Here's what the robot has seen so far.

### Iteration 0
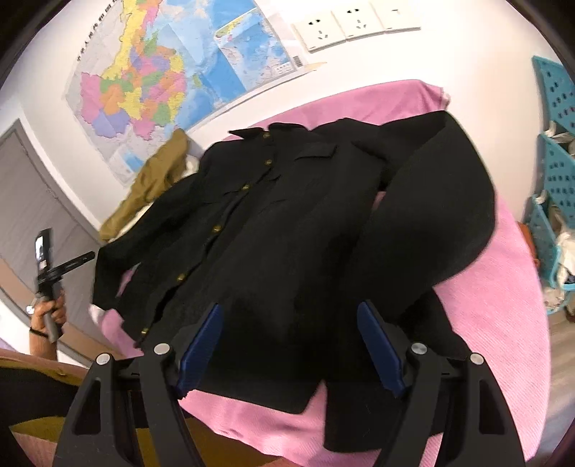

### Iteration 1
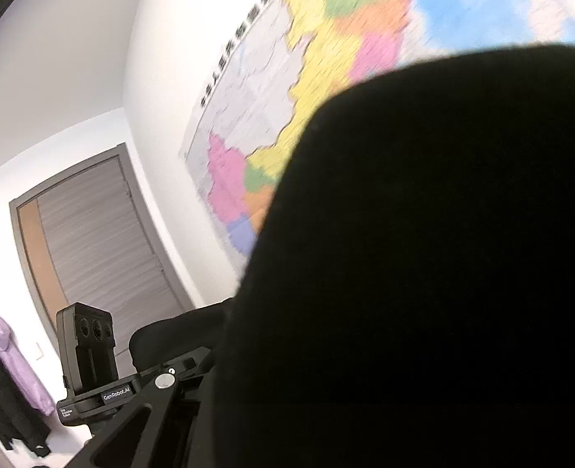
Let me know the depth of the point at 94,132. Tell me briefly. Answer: It's 58.3 inches away.
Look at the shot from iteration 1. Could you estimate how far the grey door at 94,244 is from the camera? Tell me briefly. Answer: Approximately 51.8 inches.
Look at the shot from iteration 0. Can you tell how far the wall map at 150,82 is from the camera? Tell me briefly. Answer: I'd say 17.4 inches.
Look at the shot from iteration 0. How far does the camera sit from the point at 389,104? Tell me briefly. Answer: It's about 14.6 inches away.
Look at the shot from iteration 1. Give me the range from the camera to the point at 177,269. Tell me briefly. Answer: 56.8 inches, roughly.
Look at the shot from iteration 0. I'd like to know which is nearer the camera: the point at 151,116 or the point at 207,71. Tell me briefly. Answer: The point at 207,71 sits closer.
